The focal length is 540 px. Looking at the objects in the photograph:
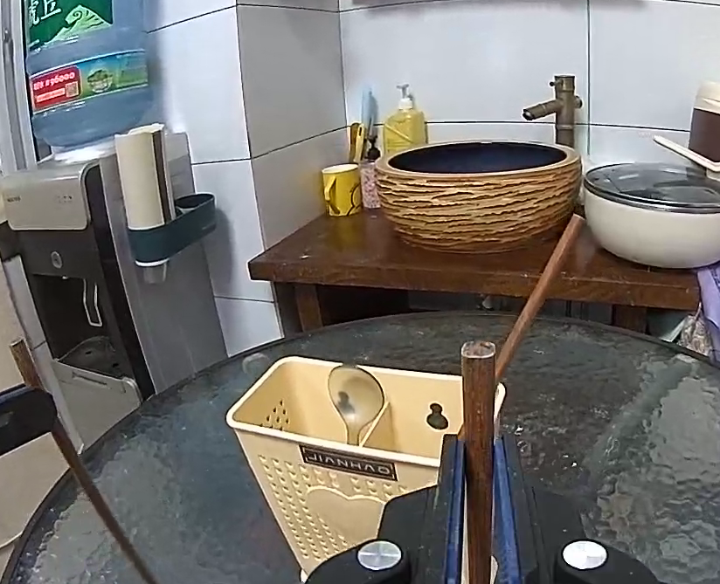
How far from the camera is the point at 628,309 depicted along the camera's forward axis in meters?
0.756

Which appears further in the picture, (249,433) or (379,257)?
(379,257)

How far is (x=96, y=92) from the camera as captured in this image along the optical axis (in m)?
0.851

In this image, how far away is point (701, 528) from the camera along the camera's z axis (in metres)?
0.317

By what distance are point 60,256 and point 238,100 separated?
44.8cm

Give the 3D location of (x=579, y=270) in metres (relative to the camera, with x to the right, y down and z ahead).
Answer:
(0.339, -0.036, 0.787)

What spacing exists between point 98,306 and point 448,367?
2.368ft

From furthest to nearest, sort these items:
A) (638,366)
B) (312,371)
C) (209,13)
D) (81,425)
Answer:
(81,425) → (209,13) → (638,366) → (312,371)

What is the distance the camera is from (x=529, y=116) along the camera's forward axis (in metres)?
0.985

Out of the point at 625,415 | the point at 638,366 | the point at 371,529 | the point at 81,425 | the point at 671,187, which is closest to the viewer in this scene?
the point at 371,529

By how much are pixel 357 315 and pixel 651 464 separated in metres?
0.788

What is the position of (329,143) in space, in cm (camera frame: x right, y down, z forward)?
(-8.0, -34.9, 124.6)

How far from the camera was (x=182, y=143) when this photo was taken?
1.036m

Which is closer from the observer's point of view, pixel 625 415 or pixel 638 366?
pixel 625 415

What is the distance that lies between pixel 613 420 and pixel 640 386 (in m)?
0.068

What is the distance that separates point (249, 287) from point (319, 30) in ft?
1.976

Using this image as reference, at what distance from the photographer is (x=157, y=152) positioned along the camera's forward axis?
846 mm

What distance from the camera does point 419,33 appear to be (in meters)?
1.148

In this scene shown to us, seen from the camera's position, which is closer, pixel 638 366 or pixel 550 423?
pixel 550 423

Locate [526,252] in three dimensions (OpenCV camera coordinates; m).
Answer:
(0.276, -0.067, 0.867)

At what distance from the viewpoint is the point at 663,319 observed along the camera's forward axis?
29.35 inches

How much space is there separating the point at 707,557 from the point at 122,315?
95.6 cm

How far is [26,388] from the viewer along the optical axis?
17.7cm
